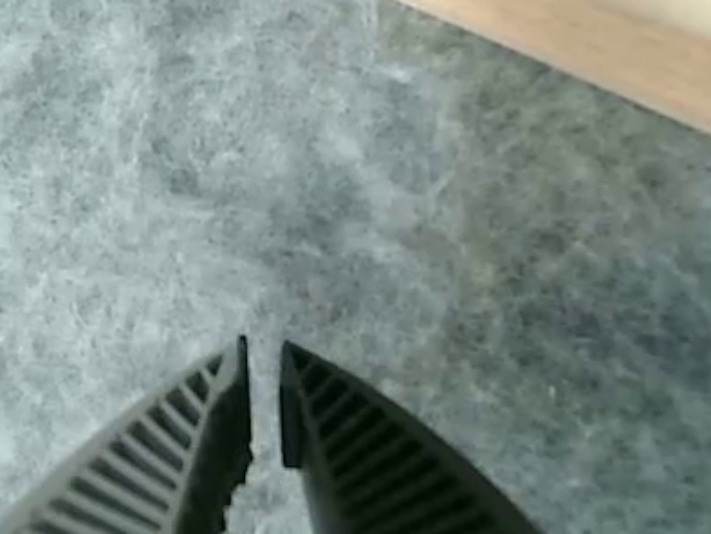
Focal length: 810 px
Does pixel (574, 424) fall at a range of less than 10 in from the camera?
=> yes
Determine whether pixel (529, 296) is positioned at a distance of less than 9.7 in from the camera.
=> yes
From this vantage point, how far off is pixel (403, 179)? Reply in plain English.
=> About 5.6 in.
please estimate depth for pixel (489, 0)
Reply in plain English.
=> Estimated at 5.1 in.
distance from camera to pixel (188, 264)? Reply in plain English.
=> It's 6.2 in away.
Let me check the distance from pixel (188, 264) to pixel (574, 424). Reply in plain English.
=> About 3.0 in, straight-line.
